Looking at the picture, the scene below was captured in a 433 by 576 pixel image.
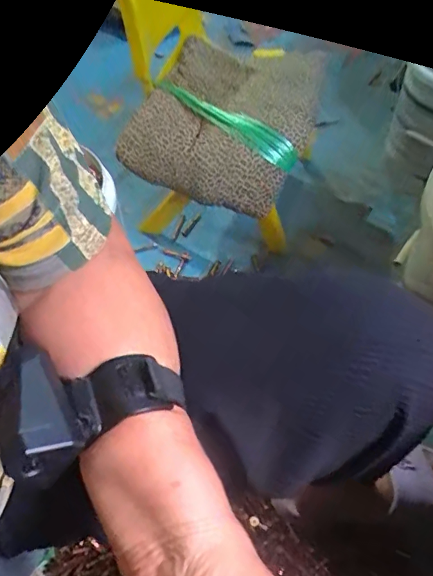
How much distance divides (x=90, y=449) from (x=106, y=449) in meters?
0.010

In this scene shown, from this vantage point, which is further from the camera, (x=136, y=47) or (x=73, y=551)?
(x=136, y=47)

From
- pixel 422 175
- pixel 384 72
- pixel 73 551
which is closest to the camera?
pixel 73 551

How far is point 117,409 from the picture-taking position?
24.2 centimetres

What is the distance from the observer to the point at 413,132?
0.900m

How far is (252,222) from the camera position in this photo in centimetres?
85.6

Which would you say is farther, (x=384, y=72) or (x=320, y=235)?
(x=384, y=72)

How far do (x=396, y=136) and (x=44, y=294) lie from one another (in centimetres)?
94.3

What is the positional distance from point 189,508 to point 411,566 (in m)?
0.560

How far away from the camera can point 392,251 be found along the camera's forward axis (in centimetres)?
88.3

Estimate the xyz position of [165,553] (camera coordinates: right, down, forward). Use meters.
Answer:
(-0.023, 0.121, 0.209)

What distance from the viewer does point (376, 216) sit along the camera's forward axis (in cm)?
93.2

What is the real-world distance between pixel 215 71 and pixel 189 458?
77.6 centimetres

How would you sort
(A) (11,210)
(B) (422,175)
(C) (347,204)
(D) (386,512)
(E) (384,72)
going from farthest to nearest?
(E) (384,72), (C) (347,204), (B) (422,175), (D) (386,512), (A) (11,210)

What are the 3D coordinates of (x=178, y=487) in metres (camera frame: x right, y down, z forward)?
(-0.018, 0.095, 0.218)

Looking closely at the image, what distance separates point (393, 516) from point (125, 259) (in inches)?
22.51

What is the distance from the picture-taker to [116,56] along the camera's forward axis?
0.689 meters

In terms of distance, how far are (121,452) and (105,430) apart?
1.5 cm

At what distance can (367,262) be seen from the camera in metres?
0.969

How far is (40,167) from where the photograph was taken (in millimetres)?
248

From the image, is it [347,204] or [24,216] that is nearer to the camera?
[24,216]

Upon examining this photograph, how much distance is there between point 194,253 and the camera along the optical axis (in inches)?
36.67

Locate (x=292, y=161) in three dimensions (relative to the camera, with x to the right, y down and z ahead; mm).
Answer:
(118, -195, 709)
